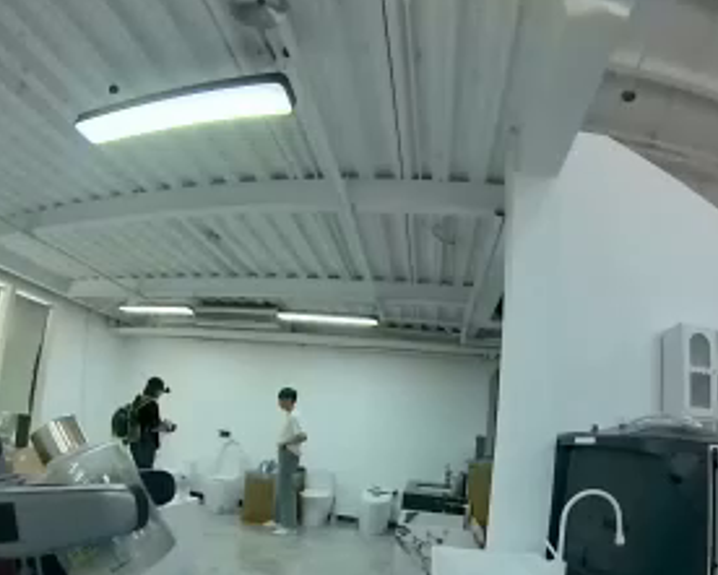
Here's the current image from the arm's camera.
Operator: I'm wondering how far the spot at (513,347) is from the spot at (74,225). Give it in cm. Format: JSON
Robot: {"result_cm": 331}
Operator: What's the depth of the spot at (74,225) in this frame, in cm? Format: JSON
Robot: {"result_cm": 294}
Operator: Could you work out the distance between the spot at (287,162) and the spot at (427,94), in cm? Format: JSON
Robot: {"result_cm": 99}
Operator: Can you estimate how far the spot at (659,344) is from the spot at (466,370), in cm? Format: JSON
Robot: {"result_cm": 267}
